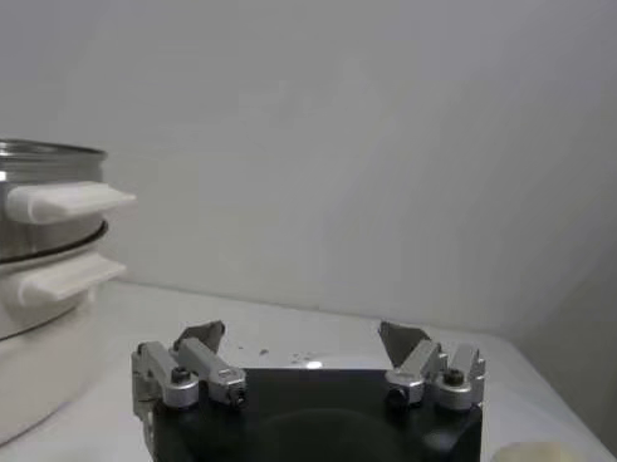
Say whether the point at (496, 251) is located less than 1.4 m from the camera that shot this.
Yep
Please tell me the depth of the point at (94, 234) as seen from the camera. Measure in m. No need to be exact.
0.35 m
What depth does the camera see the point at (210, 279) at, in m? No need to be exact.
0.64 m
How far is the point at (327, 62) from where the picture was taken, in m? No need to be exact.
0.56 m
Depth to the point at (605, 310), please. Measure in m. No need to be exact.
0.60 m
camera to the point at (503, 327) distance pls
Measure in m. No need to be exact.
0.62 m
